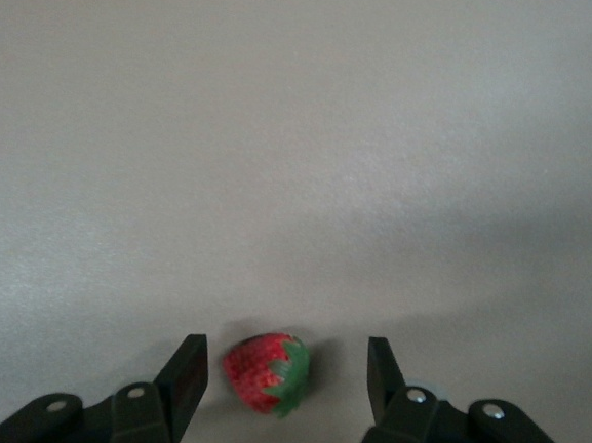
What's the range from the camera to the red strawberry near <266, 372> (cm)? Answer: 15.3
What depth would a depth sensor at the camera report for the surface at <10, 183> (cm)? Answer: 17.4
Any idea how far the surface at <125, 138> is from the red strawberry near <266, 372> (cm)? Answer: 11.8
Guess how far the surface at <175, 223> is from the lens. [cm] Answer: 17.9
At what distance from the camera does the surface at <422, 241> appear (cm)? Answer: 19.0
Estimate the distance from the camera to the surface at <350, 299>. [cm] Answer: 18.4
What's the distance to the surface at <420, 126> from the camera position (cm)? Answer: 19.5
I'd like the distance from the camera to the surface at <125, 138>. [cm] Answer: 18.1
